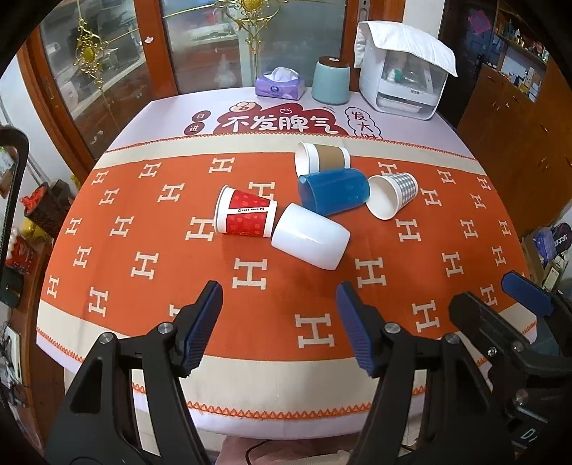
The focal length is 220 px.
From the lens, the brown-sleeved paper cup at <323, 156> is about 0.349 meters away.
Looking through the camera, the purple tissue box at <281, 84> is about 0.557 meters away.
distance from the red paper cup at <247, 216> to the white cup at <310, 236> is roughly 0.087 meters
Looking through the camera, the teal canister at <331, 81> is about 0.512 meters away.
Of the white cup at <310, 236> and the blue cup at <333, 192>, the one sitting further away is the blue cup.
